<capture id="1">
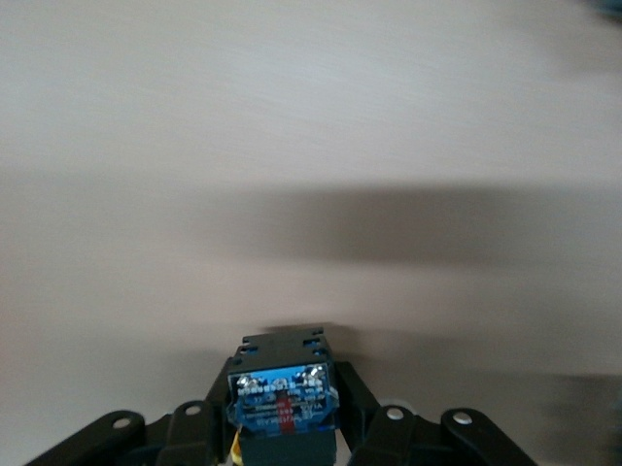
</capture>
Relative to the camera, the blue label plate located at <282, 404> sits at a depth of 130 mm.
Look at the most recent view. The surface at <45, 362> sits 191 mm from the camera.
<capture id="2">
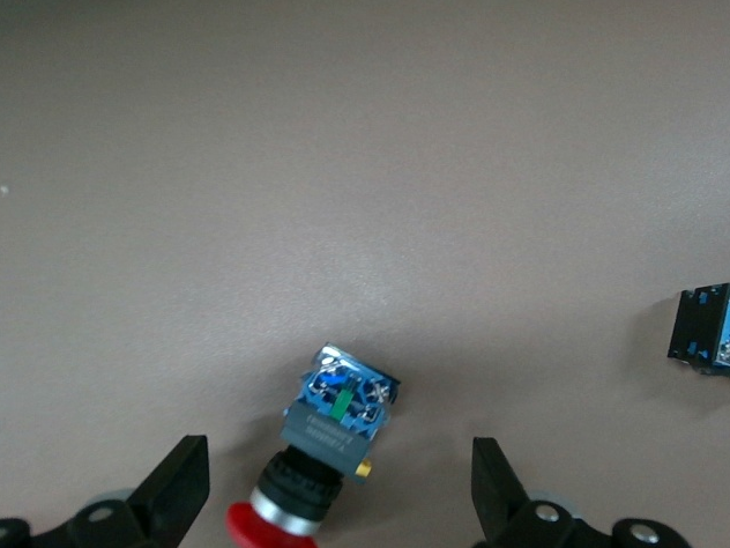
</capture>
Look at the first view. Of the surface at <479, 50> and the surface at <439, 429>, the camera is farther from the surface at <479, 50>.
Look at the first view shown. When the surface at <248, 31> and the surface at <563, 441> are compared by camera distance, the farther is the surface at <563, 441>.
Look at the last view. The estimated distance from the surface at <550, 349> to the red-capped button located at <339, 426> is 103 mm.
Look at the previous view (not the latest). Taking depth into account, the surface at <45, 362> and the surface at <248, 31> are 188 mm apart.
